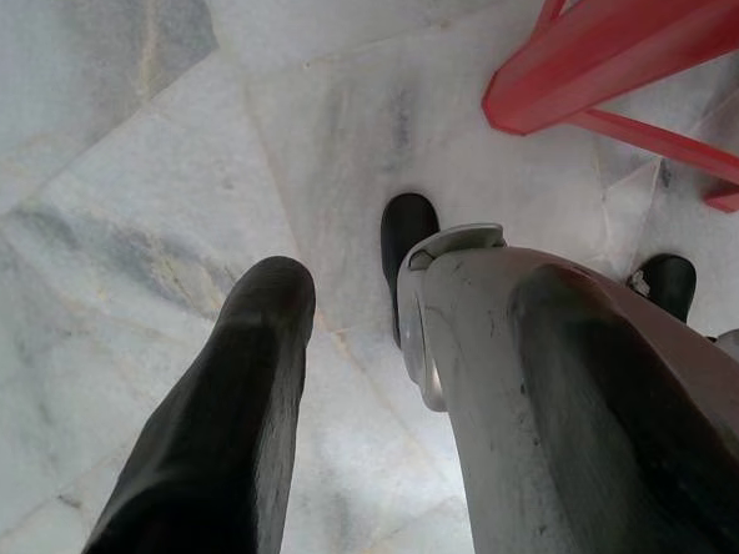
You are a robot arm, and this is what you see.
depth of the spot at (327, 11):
56.5 centimetres
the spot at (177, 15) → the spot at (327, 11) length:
17.1 centimetres
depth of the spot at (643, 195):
59.7 centimetres
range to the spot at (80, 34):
57.4 centimetres
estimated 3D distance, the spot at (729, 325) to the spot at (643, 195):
20.2 centimetres
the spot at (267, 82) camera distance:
58.0 centimetres
